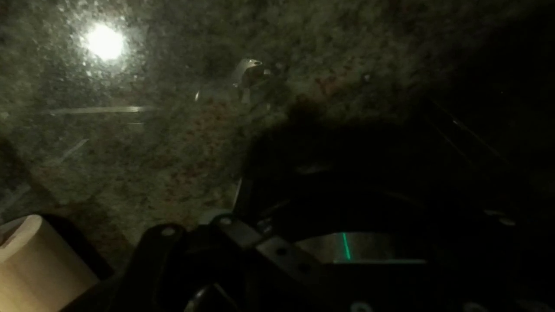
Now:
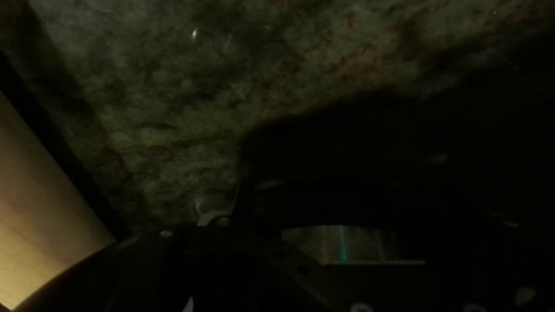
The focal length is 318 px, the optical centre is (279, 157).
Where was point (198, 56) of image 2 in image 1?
hidden
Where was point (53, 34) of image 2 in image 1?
hidden
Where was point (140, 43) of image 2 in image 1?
hidden
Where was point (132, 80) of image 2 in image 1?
hidden
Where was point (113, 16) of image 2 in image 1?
hidden
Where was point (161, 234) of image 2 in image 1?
on the gripper
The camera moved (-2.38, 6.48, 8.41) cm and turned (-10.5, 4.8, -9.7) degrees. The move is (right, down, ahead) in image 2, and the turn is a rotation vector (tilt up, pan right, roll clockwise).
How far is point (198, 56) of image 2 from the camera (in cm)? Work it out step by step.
Same point in image 1: hidden, so can't triangulate
Estimated depth ≈ 14.6 cm
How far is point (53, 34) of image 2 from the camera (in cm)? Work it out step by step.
Same point in image 1: hidden, so can't triangulate
Estimated depth ≈ 14.3 cm
